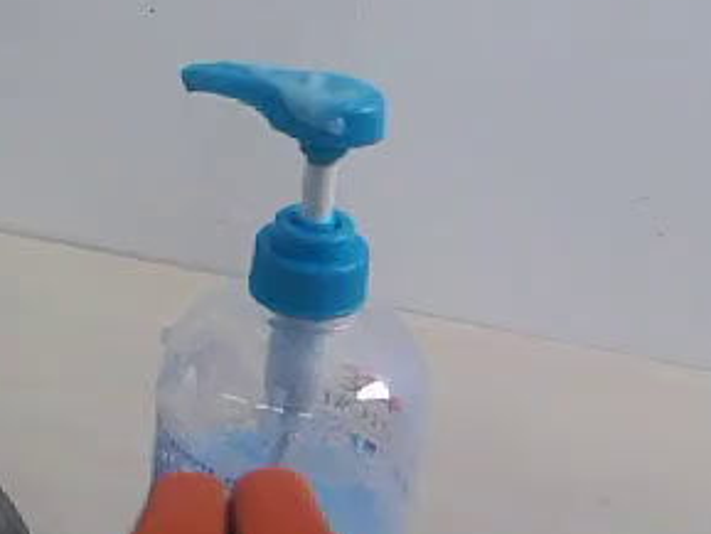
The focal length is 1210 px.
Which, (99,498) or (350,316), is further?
(99,498)

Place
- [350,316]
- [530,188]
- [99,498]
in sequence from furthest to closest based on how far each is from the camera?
[530,188]
[99,498]
[350,316]

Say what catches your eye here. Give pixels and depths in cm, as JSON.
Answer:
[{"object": "bottle", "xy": [289, 390], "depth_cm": 35.9}]

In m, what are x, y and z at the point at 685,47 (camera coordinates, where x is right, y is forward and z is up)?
(0.165, 0.639, 0.112)

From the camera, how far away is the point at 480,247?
2.346ft

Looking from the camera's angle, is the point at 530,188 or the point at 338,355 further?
the point at 530,188

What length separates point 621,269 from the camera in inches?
27.84

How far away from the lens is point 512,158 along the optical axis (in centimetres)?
68.4

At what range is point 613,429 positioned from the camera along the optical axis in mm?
666

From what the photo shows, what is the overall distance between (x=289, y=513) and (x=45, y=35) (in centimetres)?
63.3

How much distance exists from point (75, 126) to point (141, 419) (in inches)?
8.00

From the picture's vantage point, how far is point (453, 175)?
69.6 cm

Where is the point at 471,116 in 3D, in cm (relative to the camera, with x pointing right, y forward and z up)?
(6.3, 67.6, 8.3)

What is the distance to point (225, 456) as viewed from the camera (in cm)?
35.1

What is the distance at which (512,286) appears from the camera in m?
0.724

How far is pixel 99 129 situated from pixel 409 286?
0.688 feet

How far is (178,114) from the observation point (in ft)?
2.314

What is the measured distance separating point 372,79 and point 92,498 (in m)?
0.275
